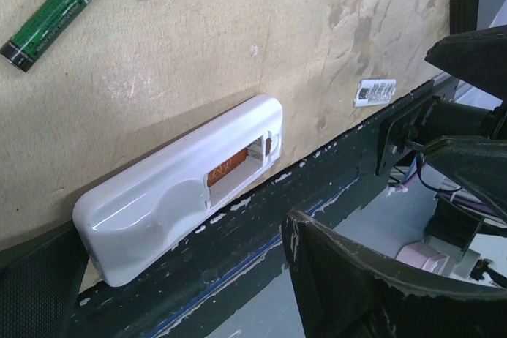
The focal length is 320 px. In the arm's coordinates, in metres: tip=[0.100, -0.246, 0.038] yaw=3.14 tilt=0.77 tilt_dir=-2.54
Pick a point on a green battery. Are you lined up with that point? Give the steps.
Green battery: pixel (24, 49)
Where the gripper would land if lowered straight down: (187, 213)
Offset right in the image ≈ -0.052 m
Offset up in the image ≈ 0.075 m
Image right, in the arm's axes = (cos(yaw), sin(yaw)) = (cos(3.14), sin(3.14)) = (-1.000, 0.002)
Image up, in the arm's axes = (-sin(yaw), cos(yaw)) = (-0.002, -1.000)
Move = offset right × image right + offset up × image up = -0.052 × (-1.000, 0.002) + 0.075 × (-0.002, -1.000) = (0.052, -0.075) m
Target = tip + move = (0.100, -0.246) + (0.052, -0.075) = (0.152, -0.321) m
Length of the move = √(0.052² + (-0.075)²) = 0.091 m
Lined up (within 0.02 m)? 0.091 ≥ 0.02, so no
